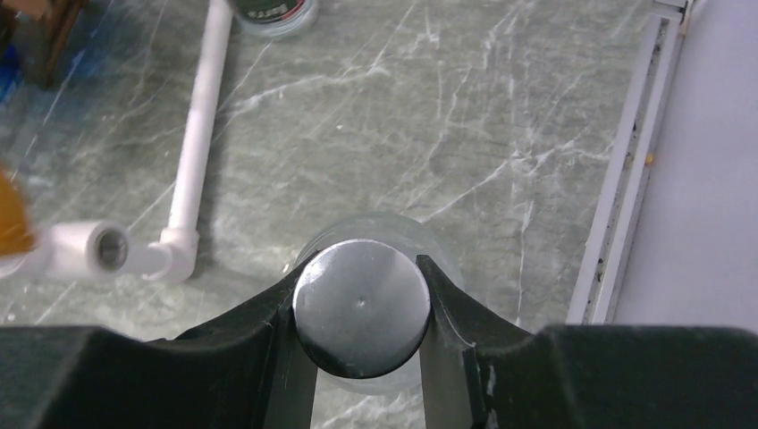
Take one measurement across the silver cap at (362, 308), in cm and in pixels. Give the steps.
Real span: about 3.6 cm
Endpoints: (362, 239), (362, 378)
Apparent span = 378 - 239 = 139 px
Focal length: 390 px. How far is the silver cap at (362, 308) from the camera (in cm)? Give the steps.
Distance = focal length * real span / apparent span = 390 * 3.6 / 139 = 10.1 cm
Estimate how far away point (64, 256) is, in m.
0.23
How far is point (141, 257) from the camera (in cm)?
31.0
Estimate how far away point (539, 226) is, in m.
0.36
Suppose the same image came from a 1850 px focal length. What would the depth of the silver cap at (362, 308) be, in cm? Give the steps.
Distance = focal length * real span / apparent span = 1850 * 3.6 / 139 = 47.9 cm
